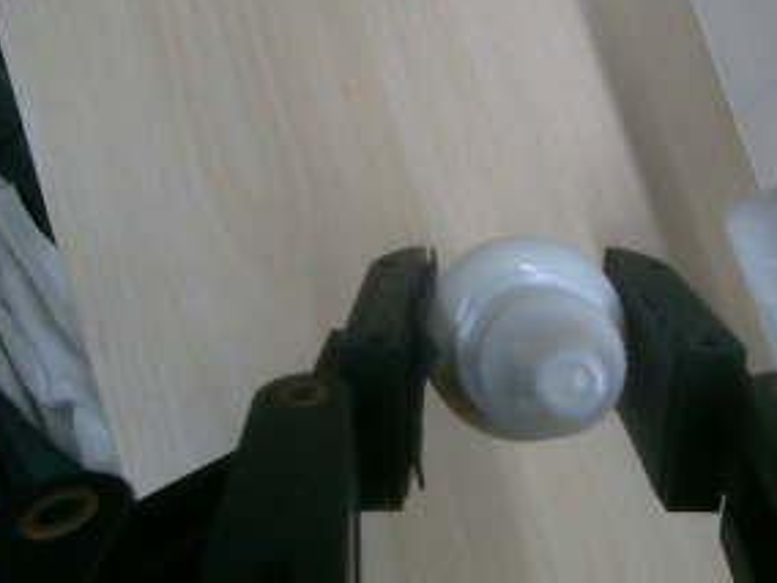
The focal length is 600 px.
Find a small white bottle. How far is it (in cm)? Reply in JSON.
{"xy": [526, 318], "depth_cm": 7.9}
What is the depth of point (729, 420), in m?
0.075
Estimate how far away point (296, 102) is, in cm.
18.3
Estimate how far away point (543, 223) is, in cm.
18.4
